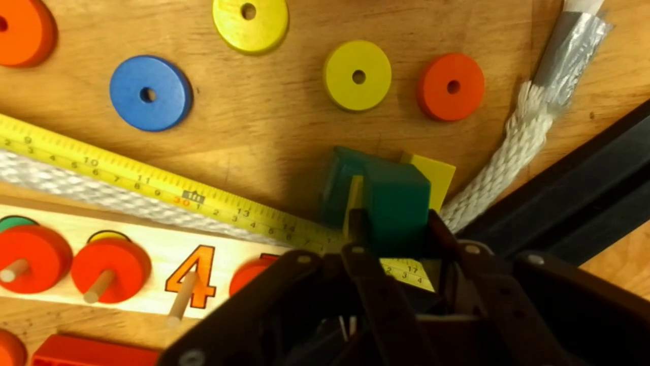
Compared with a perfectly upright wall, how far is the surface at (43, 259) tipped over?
87°.
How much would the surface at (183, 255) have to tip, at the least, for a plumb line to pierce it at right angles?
1°.
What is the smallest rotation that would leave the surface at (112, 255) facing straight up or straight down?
4°.
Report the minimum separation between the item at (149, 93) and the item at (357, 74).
0.068 m.
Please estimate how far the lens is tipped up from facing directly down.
17°.
